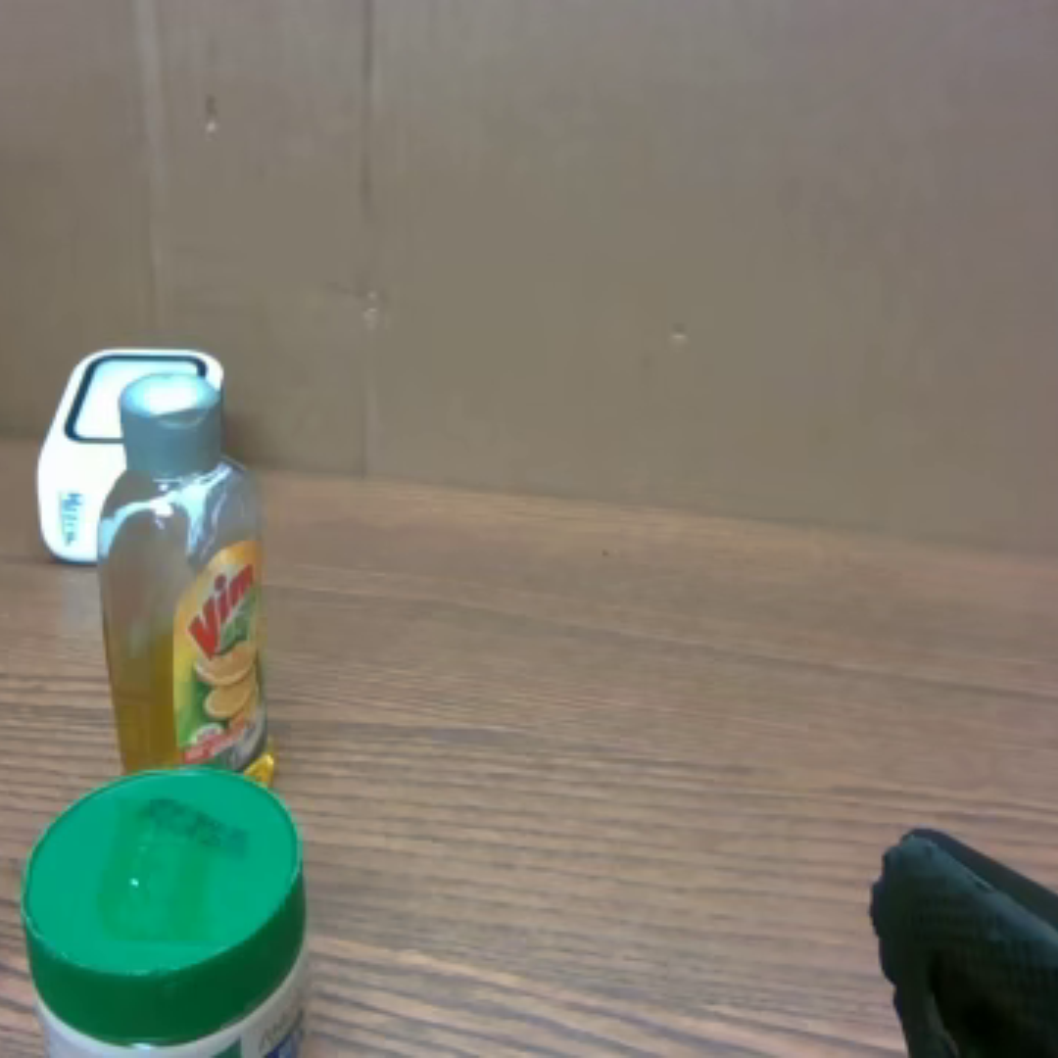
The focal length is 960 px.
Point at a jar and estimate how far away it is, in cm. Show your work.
Location: (160, 897)
Edge pixels: (24, 913), (304, 913)
Apparent size = 304 − 24 = 280 px
True size ≈ 6.0 cm
Distance = focal length × true size / apparent size = 960 × 6.0 / 280 = 20.6 cm
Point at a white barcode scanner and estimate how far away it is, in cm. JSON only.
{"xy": [83, 454], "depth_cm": 51.2}
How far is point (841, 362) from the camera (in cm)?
56.6
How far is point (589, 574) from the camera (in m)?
0.540
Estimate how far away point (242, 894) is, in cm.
21.3
